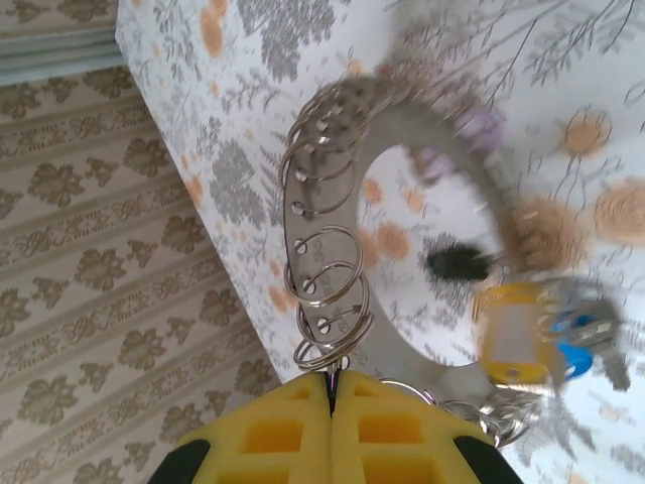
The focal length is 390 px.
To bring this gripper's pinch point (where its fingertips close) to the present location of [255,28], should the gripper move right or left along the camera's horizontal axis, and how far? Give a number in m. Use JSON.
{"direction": "left", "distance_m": 0.056}

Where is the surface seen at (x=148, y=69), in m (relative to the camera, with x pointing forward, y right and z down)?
(0.517, -0.235, -0.229)

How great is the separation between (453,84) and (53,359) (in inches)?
24.92

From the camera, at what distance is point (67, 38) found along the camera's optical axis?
1.923 ft

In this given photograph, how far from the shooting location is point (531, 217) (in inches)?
7.70

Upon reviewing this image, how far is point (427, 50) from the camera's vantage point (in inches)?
7.92

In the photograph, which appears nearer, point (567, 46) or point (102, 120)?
point (567, 46)

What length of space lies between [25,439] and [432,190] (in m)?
0.636

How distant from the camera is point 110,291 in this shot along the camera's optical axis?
0.607 meters

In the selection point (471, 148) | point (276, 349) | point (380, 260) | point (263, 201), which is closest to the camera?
point (471, 148)

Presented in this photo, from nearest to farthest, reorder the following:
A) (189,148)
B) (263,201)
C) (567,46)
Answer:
(567,46), (263,201), (189,148)

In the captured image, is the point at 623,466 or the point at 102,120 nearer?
the point at 623,466

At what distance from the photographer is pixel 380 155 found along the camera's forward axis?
246 millimetres

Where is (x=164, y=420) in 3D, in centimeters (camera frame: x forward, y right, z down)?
(62.4, -25.7, 28.7)

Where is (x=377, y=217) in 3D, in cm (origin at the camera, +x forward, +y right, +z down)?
(28.7, 3.8, -1.8)

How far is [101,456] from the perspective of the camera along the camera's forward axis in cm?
57.4

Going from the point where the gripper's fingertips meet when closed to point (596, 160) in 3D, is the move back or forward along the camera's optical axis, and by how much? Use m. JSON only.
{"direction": "forward", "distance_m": 0.070}

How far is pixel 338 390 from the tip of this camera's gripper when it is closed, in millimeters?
15

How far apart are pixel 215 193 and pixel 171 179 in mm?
201

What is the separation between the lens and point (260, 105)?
345 mm

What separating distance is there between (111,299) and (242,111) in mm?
406

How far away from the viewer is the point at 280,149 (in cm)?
35.0

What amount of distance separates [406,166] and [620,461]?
0.203 metres

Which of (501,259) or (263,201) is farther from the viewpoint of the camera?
(263,201)

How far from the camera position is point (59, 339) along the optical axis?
1.859ft

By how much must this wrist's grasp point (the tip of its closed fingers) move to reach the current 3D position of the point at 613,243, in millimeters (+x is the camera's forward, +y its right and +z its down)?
(78, 125, -35)

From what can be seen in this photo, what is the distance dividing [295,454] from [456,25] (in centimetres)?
19.5
